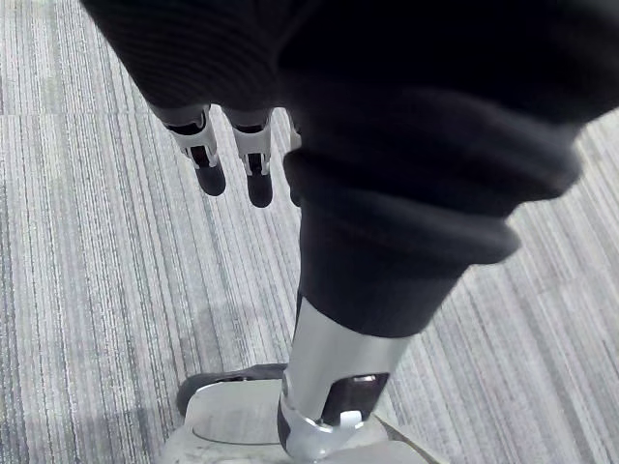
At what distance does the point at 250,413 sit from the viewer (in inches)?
6.38

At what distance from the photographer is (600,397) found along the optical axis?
1.961 feet

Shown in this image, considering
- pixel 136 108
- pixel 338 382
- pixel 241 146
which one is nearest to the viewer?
pixel 338 382

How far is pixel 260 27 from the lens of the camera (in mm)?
53

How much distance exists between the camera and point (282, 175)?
51.3 cm

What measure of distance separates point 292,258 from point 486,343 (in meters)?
0.39

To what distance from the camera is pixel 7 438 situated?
315 mm

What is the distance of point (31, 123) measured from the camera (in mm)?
421

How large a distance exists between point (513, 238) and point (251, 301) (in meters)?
0.41

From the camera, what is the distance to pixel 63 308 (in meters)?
0.37

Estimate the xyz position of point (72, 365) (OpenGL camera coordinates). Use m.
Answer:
(-0.296, -0.151, -0.355)

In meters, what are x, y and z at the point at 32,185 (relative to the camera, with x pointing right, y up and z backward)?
(-0.389, 0.077, -0.399)

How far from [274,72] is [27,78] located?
60.3 cm

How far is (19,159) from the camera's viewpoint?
404mm

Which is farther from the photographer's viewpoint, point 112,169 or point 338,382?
point 112,169

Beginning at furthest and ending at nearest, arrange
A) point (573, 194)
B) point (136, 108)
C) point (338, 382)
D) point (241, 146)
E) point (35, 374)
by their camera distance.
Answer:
point (573, 194), point (136, 108), point (35, 374), point (241, 146), point (338, 382)

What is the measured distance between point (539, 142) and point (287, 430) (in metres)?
0.11

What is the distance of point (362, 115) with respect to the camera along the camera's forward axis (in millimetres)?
54

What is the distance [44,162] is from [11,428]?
335mm

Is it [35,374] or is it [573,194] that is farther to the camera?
[573,194]

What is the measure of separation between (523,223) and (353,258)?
770 millimetres

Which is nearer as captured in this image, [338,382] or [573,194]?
[338,382]

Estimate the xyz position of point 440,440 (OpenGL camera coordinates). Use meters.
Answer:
(0.195, -0.315, -0.465)
